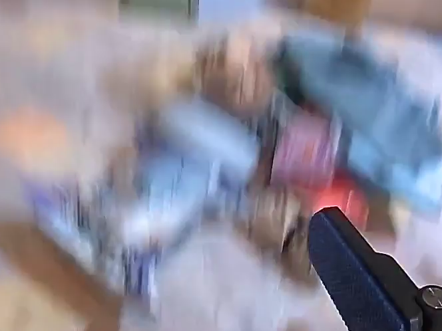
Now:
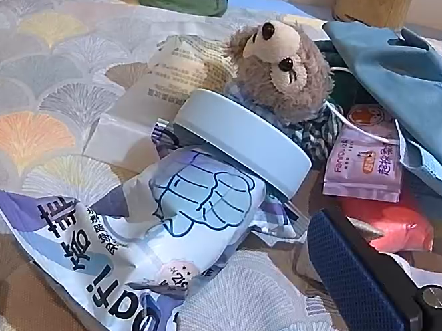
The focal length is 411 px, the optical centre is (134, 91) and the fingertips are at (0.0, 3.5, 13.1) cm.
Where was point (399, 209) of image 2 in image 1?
[337, 190]
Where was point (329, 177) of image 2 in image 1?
[277, 165]
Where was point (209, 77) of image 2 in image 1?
[179, 87]
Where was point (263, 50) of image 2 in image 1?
[217, 77]
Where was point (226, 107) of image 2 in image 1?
[189, 115]
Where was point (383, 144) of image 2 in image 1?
[321, 139]
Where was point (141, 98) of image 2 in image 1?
[124, 104]
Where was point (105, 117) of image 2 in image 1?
[95, 120]
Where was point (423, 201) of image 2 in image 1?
[361, 187]
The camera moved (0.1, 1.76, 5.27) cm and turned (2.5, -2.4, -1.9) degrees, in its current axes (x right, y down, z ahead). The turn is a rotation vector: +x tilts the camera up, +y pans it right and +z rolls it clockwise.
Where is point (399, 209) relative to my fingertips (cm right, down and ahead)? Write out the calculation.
Same point in image 1: (337, 190)
Lens distortion: too large to triangulate
Estimated depth ~ 16.7 cm
Right of the camera ~ 13.2 cm
Down from the camera ~ 5.9 cm
From the fingertips = (right, down, depth) - fingertips = (13.2, 5.9, 16.7) - (0.0, 3.5, 13.1) = (13.2, 2.4, 3.6) cm
Would the fingertips close on that exact spot? no
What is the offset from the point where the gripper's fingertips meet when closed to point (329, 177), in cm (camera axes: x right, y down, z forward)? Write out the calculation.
Same point in image 1: (277, 165)
Lens distortion: too large to triangulate
Estimated depth ~ 18.1 cm
Right of the camera ~ 9.5 cm
Down from the camera ~ 4.2 cm
From the fingertips = (right, down, depth) - fingertips = (9.5, 4.2, 18.1) - (0.0, 3.5, 13.1) = (9.5, 0.7, 5.0) cm
Would the fingertips close on that exact spot? no
